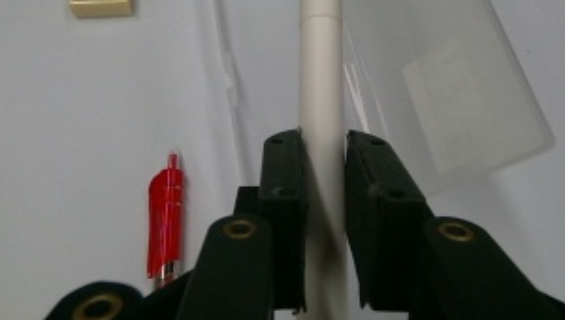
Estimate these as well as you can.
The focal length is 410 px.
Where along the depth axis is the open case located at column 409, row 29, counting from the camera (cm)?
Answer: Close to 19.1 centimeters.
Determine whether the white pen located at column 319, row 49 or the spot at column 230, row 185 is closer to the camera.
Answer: The white pen located at column 319, row 49 is nearer.
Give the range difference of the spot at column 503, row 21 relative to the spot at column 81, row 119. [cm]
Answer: 4.7 centimeters.
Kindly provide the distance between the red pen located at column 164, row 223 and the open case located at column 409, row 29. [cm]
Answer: About 14.6 centimeters apart.
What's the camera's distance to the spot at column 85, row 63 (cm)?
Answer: Looks like 22.4 centimeters.
